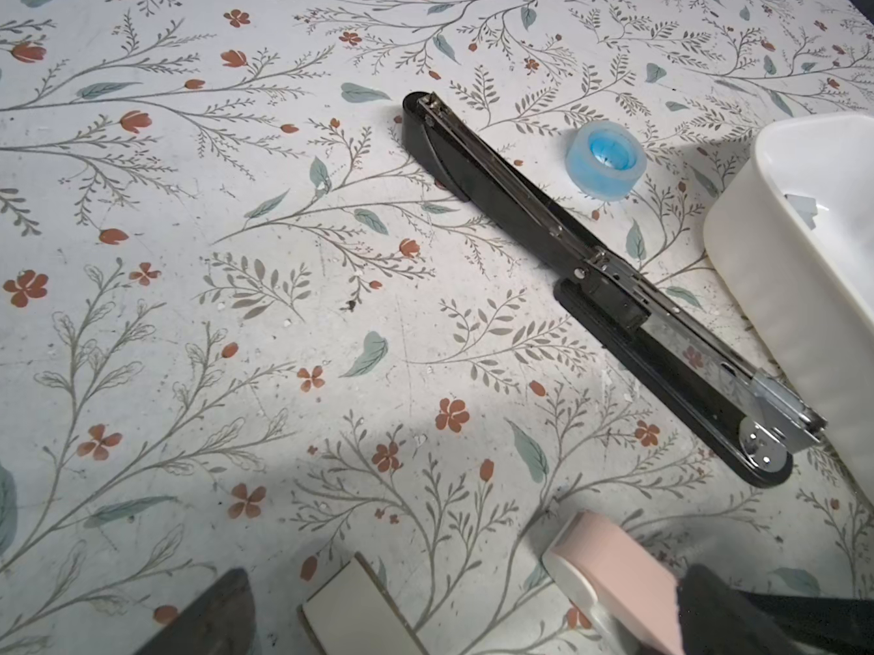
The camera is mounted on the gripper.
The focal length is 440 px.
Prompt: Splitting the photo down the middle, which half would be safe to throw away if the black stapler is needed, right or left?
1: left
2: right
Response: 1

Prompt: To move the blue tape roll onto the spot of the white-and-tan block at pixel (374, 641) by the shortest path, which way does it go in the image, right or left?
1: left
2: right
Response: 1

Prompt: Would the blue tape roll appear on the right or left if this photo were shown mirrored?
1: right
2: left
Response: 2

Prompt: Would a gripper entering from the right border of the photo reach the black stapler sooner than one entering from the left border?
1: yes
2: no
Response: 1

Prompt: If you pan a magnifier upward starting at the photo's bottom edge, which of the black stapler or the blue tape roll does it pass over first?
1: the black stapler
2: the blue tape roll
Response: 1

